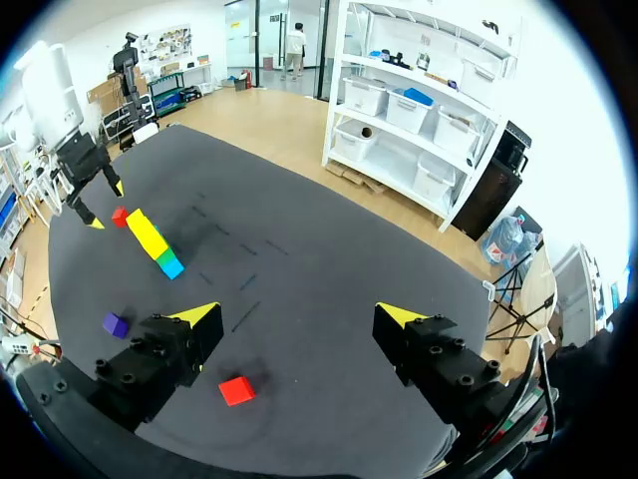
* **closest between the spot at (214, 287) and the spot at (229, 154):** spot at (214, 287)
* **the spot at (466, 155) distance to camera (m):** 1.0
* **less depth (the spot at (222, 85) vs the spot at (372, 142)):** spot at (372, 142)
* **estimated 3D distance, the spot at (372, 142) to the spot at (399, 174) (m):** 0.3
